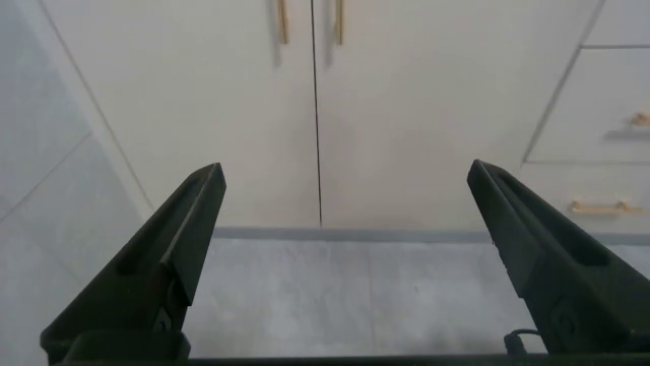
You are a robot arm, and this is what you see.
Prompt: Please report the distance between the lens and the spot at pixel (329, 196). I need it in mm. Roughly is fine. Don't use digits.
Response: seven hundred twenty-seven millimetres

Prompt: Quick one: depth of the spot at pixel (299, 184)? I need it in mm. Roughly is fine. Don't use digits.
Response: seven hundred six millimetres

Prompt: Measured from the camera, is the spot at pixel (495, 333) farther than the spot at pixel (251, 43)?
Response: yes

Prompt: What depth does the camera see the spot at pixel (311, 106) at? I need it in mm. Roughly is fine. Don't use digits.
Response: five hundred seventy-seven millimetres

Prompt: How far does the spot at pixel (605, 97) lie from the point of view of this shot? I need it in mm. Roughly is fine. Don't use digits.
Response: five hundred forty-six millimetres

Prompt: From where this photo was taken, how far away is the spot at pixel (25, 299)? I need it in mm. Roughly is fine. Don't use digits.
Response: five hundred fourteen millimetres

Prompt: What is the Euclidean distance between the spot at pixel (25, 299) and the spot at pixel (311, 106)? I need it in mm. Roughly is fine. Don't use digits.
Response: five hundred fifty-three millimetres

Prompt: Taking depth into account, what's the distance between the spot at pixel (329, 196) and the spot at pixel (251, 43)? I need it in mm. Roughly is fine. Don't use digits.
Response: three hundred fifty-two millimetres

